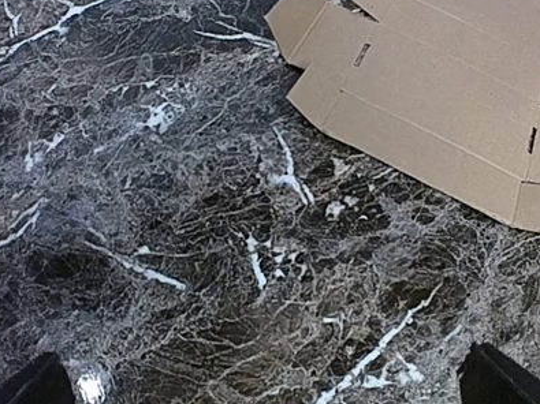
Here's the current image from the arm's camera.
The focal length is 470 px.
(1) If I wanted my jaws lined up with the cardboard at (438, 85), how far would I slide sideways?
(a) 6.2 inches to the left
(b) 6.2 inches to the right
Solution: b
(2) I need the approach-axis distance from the fingertips to the cardboard at (438, 85).
(a) 17.8 inches
(b) 25.2 inches
(c) 12.7 inches
Solution: c
